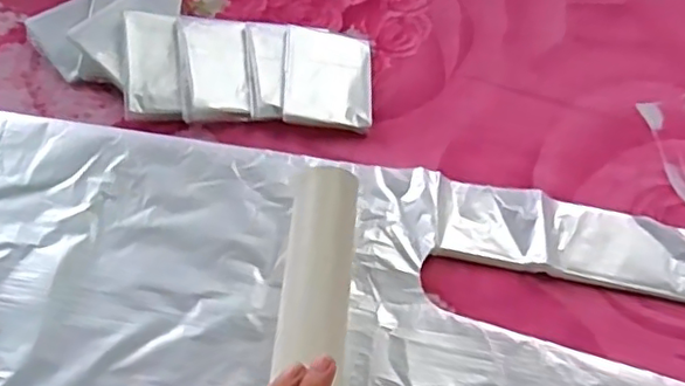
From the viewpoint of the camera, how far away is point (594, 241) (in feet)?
1.484

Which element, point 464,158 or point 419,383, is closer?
point 419,383

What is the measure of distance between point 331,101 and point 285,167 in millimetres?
64

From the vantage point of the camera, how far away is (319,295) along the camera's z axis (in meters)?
0.395

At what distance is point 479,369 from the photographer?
0.409 meters

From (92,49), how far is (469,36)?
0.284 m

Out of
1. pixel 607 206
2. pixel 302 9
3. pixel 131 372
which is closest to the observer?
pixel 131 372

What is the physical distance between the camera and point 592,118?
0.513 meters

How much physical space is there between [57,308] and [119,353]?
0.157ft

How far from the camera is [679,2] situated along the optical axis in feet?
1.891

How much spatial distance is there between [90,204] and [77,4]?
0.168m

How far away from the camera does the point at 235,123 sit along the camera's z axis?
49.3cm

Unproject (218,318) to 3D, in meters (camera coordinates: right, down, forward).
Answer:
(-0.074, 0.075, 0.415)

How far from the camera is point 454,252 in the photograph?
0.447 m

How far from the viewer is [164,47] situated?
19.62 inches

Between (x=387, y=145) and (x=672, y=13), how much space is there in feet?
0.910

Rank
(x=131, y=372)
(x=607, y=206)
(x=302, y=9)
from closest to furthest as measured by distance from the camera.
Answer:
1. (x=131, y=372)
2. (x=607, y=206)
3. (x=302, y=9)

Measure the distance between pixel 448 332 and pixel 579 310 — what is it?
0.088m

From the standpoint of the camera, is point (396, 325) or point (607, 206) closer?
point (396, 325)

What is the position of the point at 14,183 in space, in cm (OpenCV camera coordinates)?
(-21.4, -0.6, 45.3)

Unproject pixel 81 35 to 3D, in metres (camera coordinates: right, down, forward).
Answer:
(-0.187, -0.113, 0.498)

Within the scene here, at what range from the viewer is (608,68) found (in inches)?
21.24

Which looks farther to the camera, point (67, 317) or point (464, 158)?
point (464, 158)
